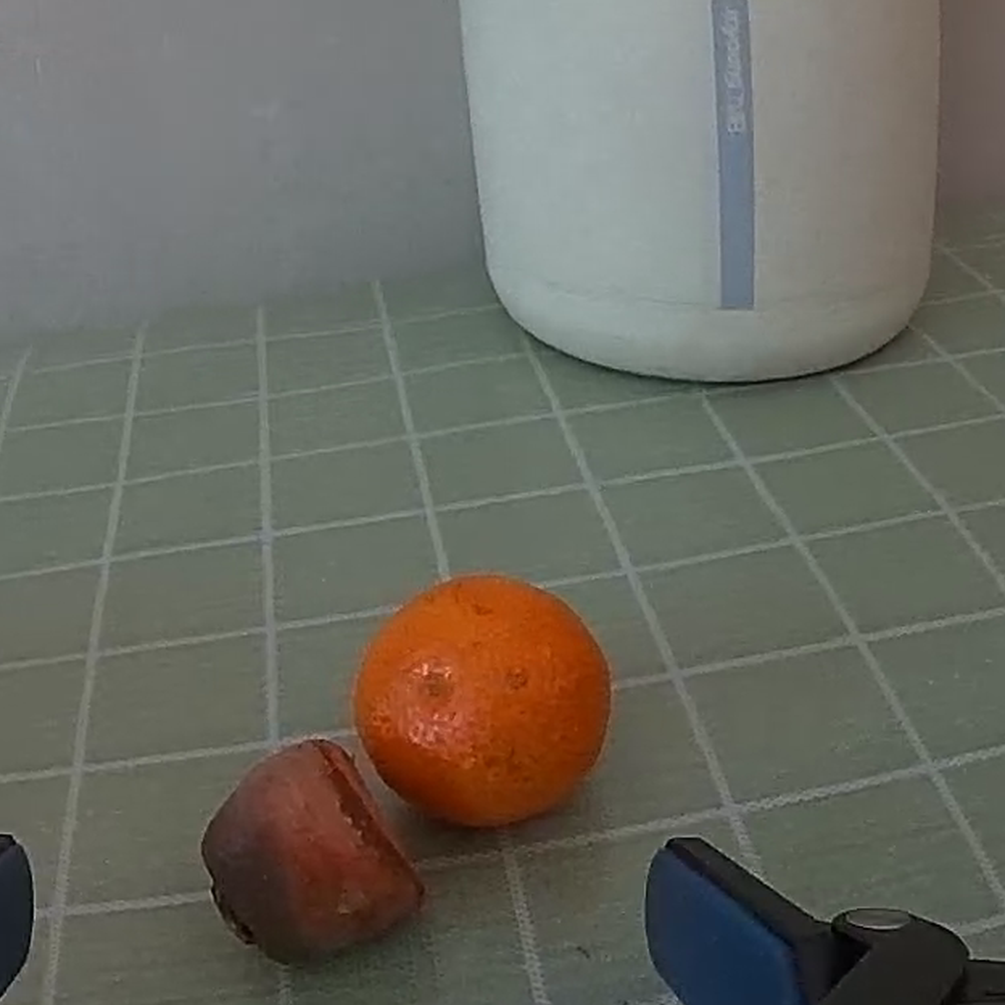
Question: Pick the bigger one in real life: the brown fruit at column 310, row 875 or the small orange at column 480, row 701.
Answer: small orange

Question: Which way along the image's horizontal axis does the brown fruit at column 310, row 875 need to go to meet the small orange at column 480, row 701? Reply with left or right.
Answer: right

Question: in the photo, does the brown fruit at column 310, row 875 have to go down or up to get to the small orange at column 480, row 701?
Answer: up

